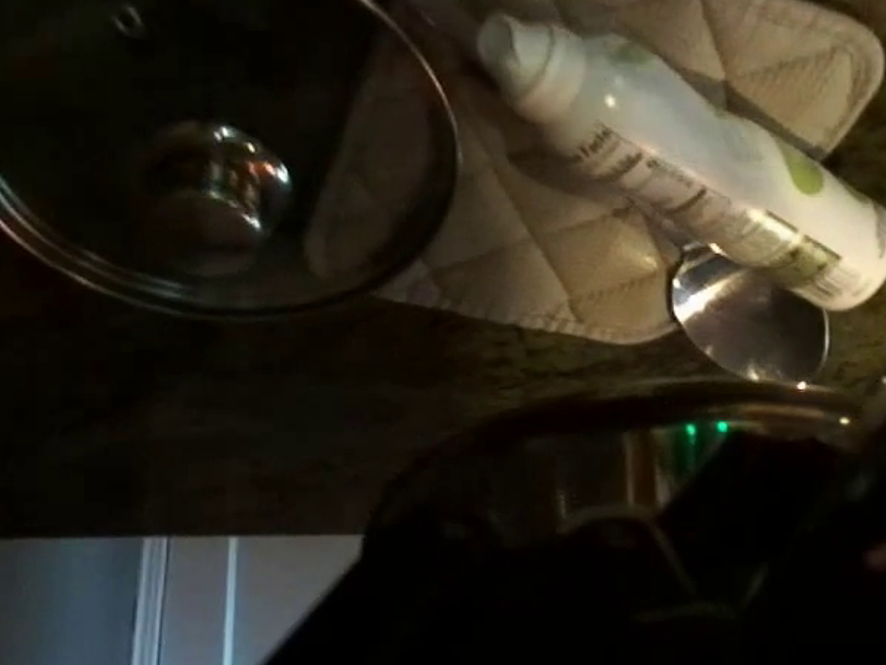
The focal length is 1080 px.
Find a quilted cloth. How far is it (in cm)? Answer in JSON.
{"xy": [546, 257], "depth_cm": 48.6}
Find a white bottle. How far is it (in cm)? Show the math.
Pixel: (637, 131)
Opposite edges: (647, 208), (714, 107)
Span in the image = sqrt((714 - 647)**2 + (208 - 107)**2) = 121 px
Real span ~ 4.6 cm
Depth = focal length * real span / span in the image = 1080 * 4.6 / 121 = 41.1 cm
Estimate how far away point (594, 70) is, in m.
0.379
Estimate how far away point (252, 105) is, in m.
0.407
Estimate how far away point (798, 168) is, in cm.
45.5
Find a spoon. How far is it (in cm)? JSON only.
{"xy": [755, 326], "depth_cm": 53.6}
